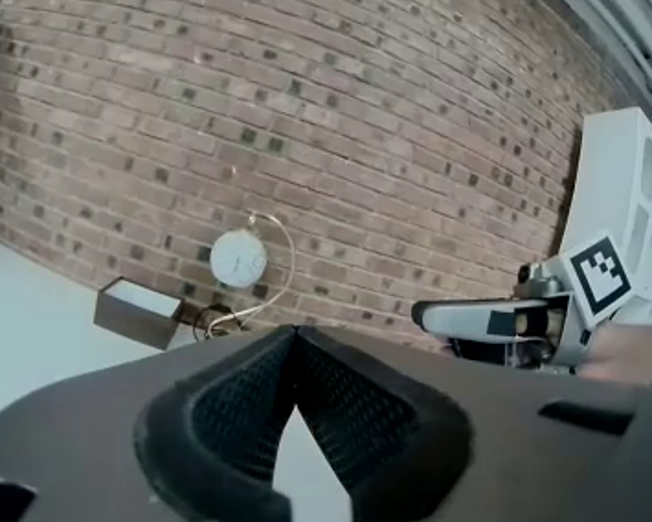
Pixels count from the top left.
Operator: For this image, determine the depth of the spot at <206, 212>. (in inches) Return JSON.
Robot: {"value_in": 27.9}
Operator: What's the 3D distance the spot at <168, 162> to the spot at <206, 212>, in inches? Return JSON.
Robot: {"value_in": 6.9}
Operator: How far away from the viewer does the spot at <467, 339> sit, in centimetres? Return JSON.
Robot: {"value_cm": 23.5}
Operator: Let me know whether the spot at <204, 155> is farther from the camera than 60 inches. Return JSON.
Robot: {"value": false}
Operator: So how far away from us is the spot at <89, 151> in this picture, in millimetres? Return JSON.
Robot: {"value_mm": 577}
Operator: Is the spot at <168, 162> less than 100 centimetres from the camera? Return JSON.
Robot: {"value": true}
